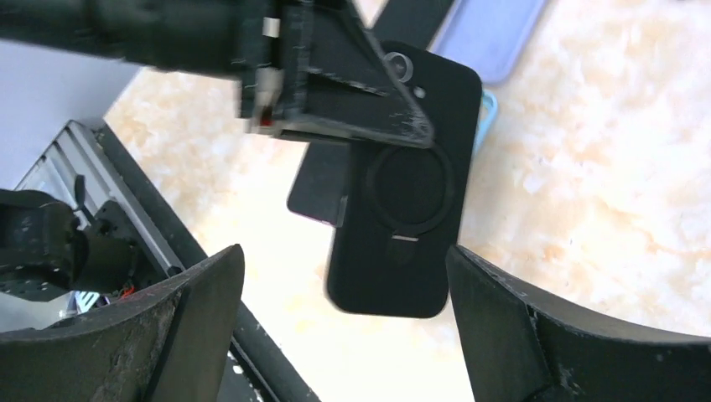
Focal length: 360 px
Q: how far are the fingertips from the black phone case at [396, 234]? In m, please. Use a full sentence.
Distance from the claw tips to the black phone case at [396, 234] is estimated at 0.052 m.
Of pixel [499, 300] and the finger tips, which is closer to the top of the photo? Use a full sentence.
The finger tips are nearer the top of the photo than pixel [499, 300].
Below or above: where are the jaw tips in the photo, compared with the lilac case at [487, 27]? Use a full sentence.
The jaw tips appear below the lilac case at [487, 27] in the photo.
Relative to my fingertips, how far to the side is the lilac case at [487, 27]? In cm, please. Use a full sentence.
Compared with the fingertips, the lilac case at [487, 27] sits off to the side by 12.6 cm right.
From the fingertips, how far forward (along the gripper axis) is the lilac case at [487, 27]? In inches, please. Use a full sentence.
In the gripper's forward direction, the gap from the tips to the lilac case at [487, 27] measures 10.2 in.
